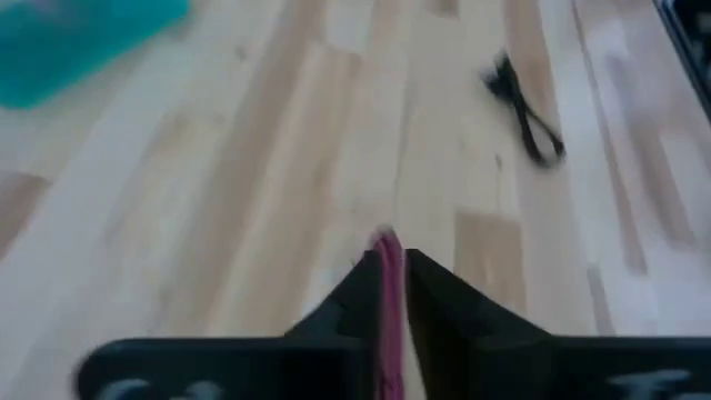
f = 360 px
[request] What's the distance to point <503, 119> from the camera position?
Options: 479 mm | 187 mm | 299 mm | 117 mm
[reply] 299 mm
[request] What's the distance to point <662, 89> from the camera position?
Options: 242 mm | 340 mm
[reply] 340 mm
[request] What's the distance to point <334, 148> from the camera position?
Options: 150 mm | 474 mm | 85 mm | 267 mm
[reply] 267 mm
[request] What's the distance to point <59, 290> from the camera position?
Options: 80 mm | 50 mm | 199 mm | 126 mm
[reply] 199 mm
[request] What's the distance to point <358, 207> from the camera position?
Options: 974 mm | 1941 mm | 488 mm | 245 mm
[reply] 245 mm
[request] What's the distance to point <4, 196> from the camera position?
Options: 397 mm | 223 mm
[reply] 223 mm
